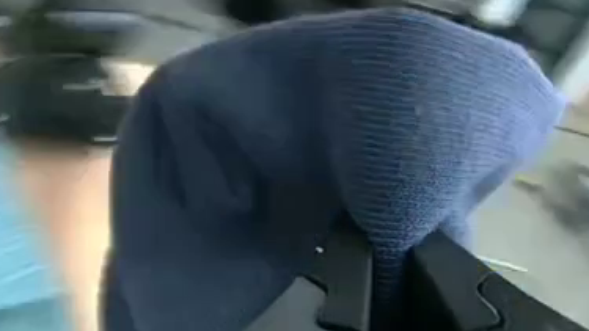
Measured from the camera, the spot at <237, 223> is 119 mm away.
The depth gap between the spot at <412, 182> and the farther spot at <195, 104> is 29 mm.
The picture puts the spot at <275, 239> at a depth of 115 mm.
